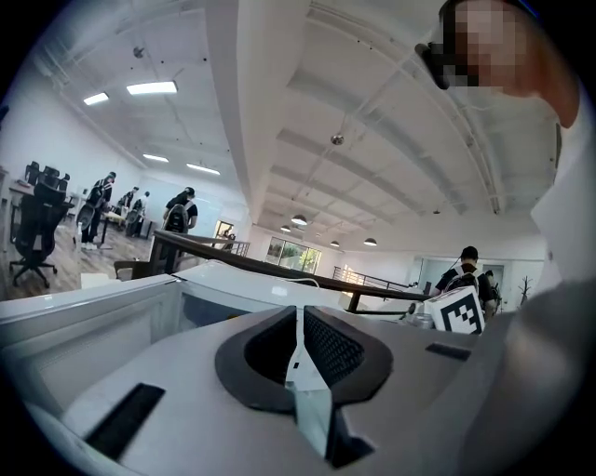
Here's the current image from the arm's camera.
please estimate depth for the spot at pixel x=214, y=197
I'd say 4889 millimetres.
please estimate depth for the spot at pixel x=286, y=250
I'd say 6216 millimetres.
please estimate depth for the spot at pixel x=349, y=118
I'd say 2055 millimetres.
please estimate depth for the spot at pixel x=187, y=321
I'd say 315 millimetres.
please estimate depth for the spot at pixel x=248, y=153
I'd say 1739 millimetres.
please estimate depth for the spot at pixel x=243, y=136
I'd say 1294 millimetres.
